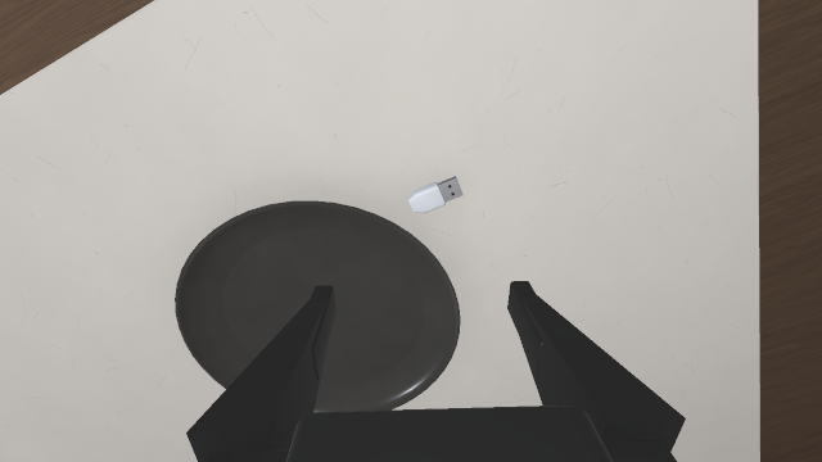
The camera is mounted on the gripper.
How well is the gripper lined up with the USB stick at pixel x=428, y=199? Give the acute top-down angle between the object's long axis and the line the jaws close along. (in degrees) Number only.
22
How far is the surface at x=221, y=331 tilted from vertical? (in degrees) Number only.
72
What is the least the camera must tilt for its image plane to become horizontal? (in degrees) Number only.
27
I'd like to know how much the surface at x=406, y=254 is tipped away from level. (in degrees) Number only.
19
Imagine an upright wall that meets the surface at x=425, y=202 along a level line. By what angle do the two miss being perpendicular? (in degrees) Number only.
1
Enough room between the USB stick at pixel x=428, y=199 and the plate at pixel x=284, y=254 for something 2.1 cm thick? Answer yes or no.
No.
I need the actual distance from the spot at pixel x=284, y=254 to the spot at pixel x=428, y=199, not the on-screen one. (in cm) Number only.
10.3
